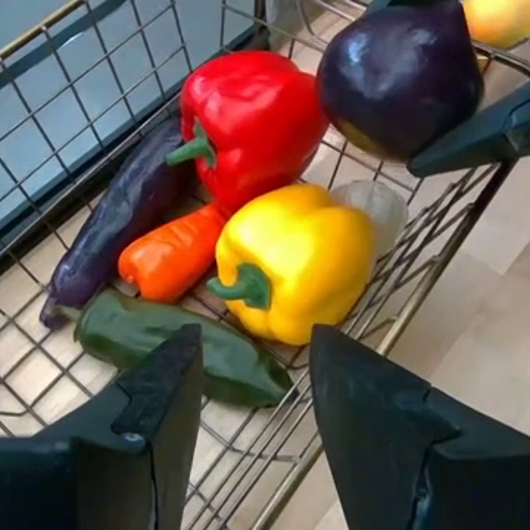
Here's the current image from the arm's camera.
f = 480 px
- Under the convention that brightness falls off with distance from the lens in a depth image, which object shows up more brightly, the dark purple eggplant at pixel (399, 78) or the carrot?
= the dark purple eggplant
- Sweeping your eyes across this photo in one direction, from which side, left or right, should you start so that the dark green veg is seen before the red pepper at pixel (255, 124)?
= left
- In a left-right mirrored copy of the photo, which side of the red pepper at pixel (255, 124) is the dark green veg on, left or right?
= right
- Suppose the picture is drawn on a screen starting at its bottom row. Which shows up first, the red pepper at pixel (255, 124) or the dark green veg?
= the dark green veg
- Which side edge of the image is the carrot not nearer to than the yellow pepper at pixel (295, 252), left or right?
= right
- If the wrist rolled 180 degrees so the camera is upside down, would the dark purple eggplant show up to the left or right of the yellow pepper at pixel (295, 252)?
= left
